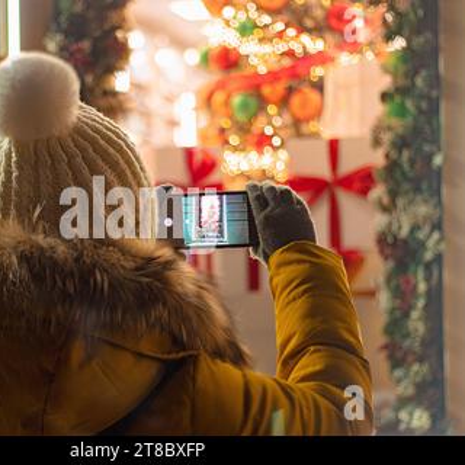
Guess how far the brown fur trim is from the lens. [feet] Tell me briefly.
Around 5.7 feet.
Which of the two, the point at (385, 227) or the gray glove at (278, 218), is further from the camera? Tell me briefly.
Farther: the point at (385, 227)
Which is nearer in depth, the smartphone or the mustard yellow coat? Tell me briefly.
The mustard yellow coat, by the look of it.
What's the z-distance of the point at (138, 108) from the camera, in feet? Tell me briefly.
Somewhere near 8.1 feet.
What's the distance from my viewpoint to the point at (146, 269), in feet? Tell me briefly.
5.8 feet.
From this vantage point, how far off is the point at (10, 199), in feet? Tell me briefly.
Estimated at 5.9 feet.
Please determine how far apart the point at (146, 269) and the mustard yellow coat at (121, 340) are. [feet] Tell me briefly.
Roughly 0.3 feet in a straight line.
